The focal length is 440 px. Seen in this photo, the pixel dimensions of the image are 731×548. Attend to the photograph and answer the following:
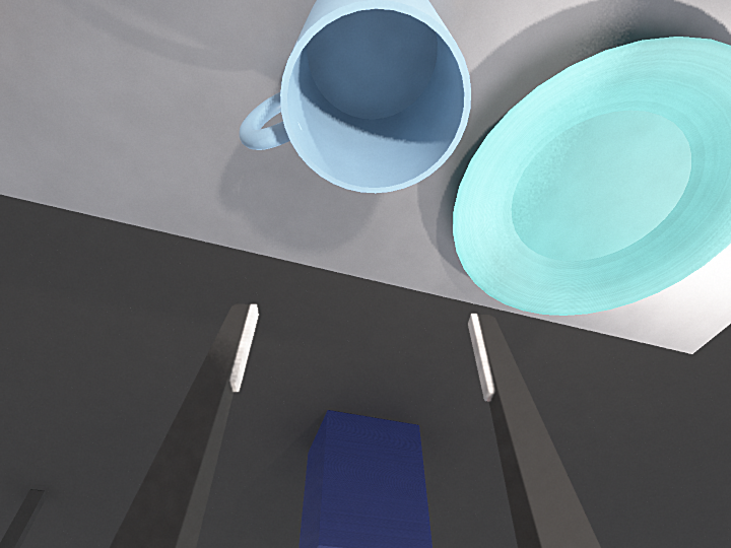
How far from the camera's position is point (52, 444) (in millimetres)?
2090

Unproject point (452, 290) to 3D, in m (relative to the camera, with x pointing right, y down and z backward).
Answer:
(0.079, 0.015, -0.399)

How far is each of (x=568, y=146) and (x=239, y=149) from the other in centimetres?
23.0

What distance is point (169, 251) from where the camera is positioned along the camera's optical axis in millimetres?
1337

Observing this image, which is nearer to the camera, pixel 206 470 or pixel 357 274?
pixel 206 470

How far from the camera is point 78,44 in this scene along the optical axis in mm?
265

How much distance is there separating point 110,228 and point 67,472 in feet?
5.656

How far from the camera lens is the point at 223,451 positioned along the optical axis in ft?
7.013

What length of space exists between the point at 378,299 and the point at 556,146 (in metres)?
1.188

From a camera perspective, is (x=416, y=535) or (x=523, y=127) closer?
(x=523, y=127)

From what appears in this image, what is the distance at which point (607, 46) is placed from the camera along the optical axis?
267 mm

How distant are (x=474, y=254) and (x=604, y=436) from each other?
85.10 inches

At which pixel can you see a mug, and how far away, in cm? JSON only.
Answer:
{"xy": [369, 94], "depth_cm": 28.1}

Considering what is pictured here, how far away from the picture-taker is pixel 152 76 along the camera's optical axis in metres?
0.277

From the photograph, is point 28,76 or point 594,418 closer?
point 28,76

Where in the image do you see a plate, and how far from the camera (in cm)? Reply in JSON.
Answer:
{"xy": [603, 181], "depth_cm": 32.2}

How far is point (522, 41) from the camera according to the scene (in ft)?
0.869

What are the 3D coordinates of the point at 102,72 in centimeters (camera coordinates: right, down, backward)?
(-16.6, -12.7, -27.5)

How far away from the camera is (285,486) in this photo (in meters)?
2.396
